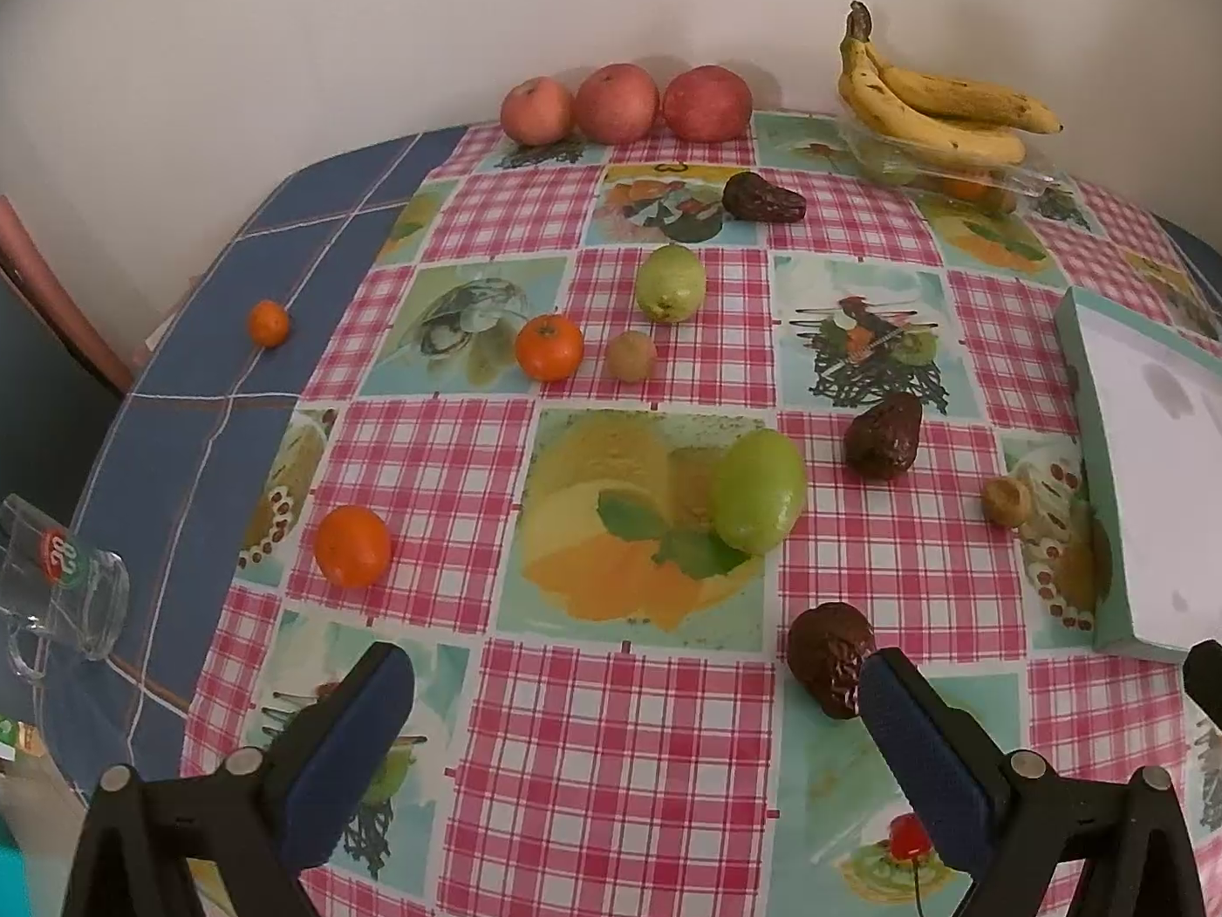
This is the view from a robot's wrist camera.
Q1. the large green fruit seen at (760,476) how wide
1) 108mm 2) 65mm 3) 39mm
A1. 3

Q2. Tell which is farther away: the small orange seen at (352,544) or the dark wrinkled fruit seen at (754,201).
1) the dark wrinkled fruit 2) the small orange
A2. 1

